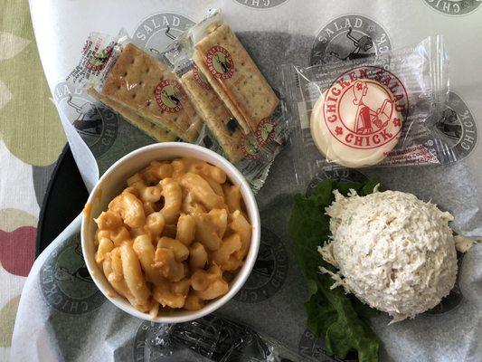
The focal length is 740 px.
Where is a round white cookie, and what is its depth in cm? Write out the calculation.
Position in the image: (356, 124)
Opposite edges: (315, 143), (395, 107)
Span in pixels = sqrt((395 - 315)^2 + (143 - 107)^2) = 88 px
Actual span ≈ 5.1 cm
Depth = focal length * actual span / span in pixels = 740 * 5.1 / 88 = 42.9 cm
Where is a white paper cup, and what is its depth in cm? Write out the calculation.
Position in the image: (118, 184)
Opposite edges: (106, 171), (238, 290)
Span in pixels = sqrt((238 - 106)^2 + (290 - 171)^2) = 178 px
Actual span ≈ 9.4 cm
Depth = focal length * actual span / span in pixels = 740 * 9.4 / 178 = 39.1 cm
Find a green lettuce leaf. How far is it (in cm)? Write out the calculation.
Position in the image: (323, 300)
Opposite edges: (316, 185), (346, 354)
Span in pixels = sqrt((346 - 316)^2 + (354 - 185)^2) = 172 px
Actual span ≈ 9.9 cm
Depth = focal length * actual span / span in pixels = 740 * 9.9 / 172 = 42.6 cm
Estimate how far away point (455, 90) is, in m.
0.44
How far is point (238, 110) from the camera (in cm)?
43.4
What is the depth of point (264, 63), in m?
0.45
